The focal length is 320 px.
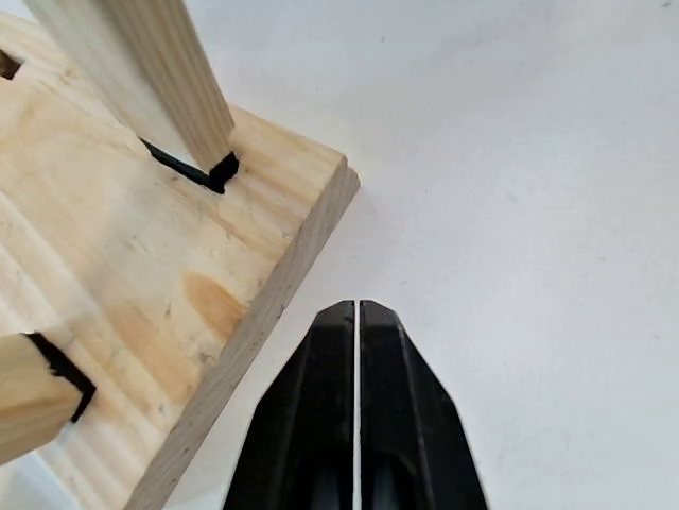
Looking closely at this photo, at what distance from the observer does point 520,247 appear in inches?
5.02

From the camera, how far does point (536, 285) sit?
12.3 centimetres

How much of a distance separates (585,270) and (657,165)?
52 millimetres

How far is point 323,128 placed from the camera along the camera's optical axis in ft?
0.521

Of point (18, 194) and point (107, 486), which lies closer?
point (107, 486)

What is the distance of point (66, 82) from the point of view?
0.157 metres

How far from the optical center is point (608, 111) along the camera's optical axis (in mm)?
133

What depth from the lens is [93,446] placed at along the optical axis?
11.5 centimetres

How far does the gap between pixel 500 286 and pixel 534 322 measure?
18mm

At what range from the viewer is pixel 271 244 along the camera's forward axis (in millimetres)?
119

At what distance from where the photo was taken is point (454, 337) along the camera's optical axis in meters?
0.123

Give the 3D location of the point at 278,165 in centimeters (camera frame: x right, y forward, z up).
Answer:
(-2.8, 12.6, 4.5)

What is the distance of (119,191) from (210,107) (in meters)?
0.065

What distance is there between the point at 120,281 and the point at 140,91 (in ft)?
0.236

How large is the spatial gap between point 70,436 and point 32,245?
0.083 meters

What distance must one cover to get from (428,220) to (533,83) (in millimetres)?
78

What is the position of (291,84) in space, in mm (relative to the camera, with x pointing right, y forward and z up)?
(-31, 170, 103)

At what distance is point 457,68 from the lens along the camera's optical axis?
5.94 inches

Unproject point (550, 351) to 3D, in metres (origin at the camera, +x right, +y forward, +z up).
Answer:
(0.072, 0.117, -0.025)
